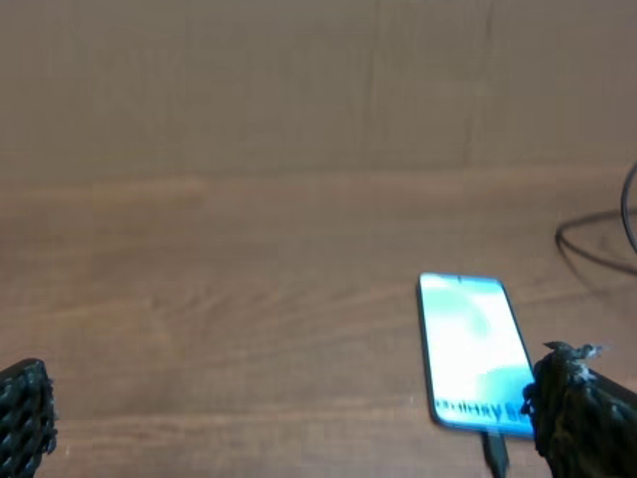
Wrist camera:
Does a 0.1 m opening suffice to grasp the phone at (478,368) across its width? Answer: yes
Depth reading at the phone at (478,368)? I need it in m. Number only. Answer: 0.343
